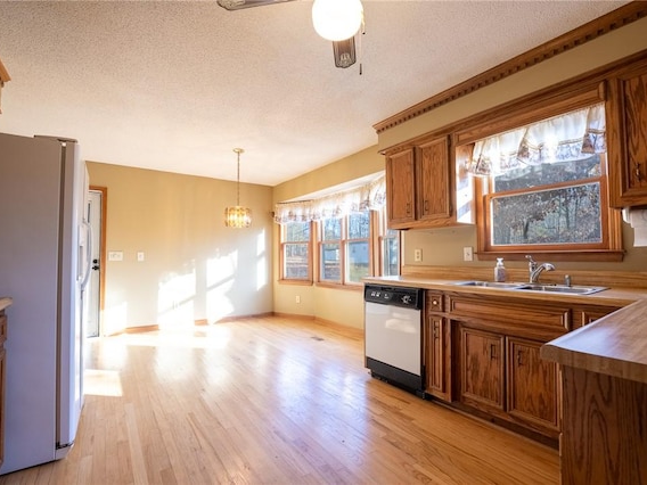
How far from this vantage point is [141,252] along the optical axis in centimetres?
476

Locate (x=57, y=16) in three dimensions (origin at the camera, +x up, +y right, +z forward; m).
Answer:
(1.25, -1.47, 1.80)

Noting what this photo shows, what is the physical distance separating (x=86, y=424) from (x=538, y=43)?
3.84 metres

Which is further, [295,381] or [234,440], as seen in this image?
[295,381]

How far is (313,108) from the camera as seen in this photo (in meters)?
2.94

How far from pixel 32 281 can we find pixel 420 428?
2388mm

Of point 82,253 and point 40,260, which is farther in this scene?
point 82,253

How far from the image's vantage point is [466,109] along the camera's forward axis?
8.52ft

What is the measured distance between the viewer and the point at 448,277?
9.64ft

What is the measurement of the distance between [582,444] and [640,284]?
173 centimetres

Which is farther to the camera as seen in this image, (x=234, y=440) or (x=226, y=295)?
(x=226, y=295)

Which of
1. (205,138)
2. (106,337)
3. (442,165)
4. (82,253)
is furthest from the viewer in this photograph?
(106,337)

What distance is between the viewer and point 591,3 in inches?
69.4

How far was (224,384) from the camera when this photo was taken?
2.81 metres

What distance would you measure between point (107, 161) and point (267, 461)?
173 inches

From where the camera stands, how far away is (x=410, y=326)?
2569 mm

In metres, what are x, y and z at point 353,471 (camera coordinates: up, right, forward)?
(-1.18, 0.16, 1.68)

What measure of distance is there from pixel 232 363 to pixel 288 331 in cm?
143

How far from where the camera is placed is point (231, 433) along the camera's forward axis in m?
2.05

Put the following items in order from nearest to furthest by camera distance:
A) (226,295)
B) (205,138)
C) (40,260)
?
(40,260) < (205,138) < (226,295)

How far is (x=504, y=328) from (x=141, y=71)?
9.77 ft

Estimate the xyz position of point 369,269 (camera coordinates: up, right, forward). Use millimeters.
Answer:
(-375, 648, 4592)

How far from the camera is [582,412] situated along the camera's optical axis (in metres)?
0.76
